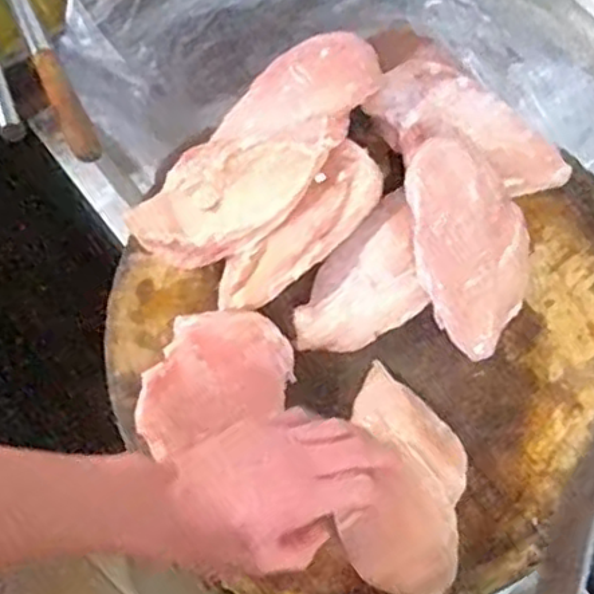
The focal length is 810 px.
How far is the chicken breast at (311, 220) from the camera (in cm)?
64.1
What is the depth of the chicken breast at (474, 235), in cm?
62.8
